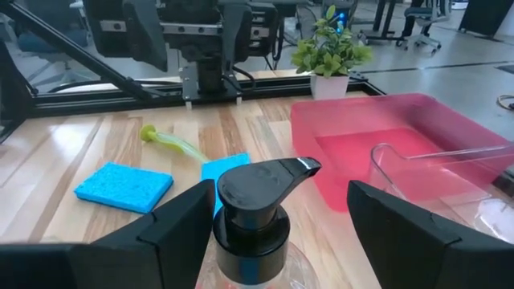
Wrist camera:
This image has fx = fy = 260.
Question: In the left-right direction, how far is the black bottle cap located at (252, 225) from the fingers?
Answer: 0.5 inches left

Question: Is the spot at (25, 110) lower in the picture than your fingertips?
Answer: no

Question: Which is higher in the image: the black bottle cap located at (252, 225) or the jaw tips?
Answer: the jaw tips

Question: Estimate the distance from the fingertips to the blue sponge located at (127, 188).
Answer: about 11.3 inches

